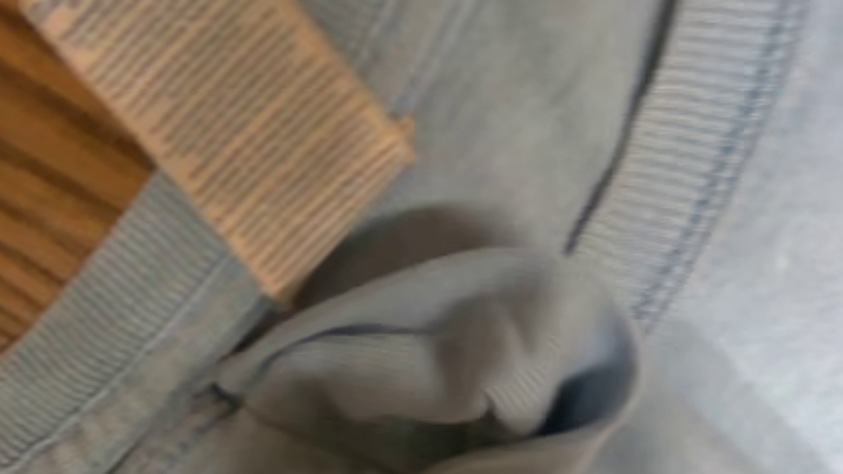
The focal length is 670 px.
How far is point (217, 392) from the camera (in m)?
0.099
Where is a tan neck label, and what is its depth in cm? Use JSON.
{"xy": [182, 31], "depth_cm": 8.4}
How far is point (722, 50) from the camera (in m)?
0.089
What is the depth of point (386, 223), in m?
0.093
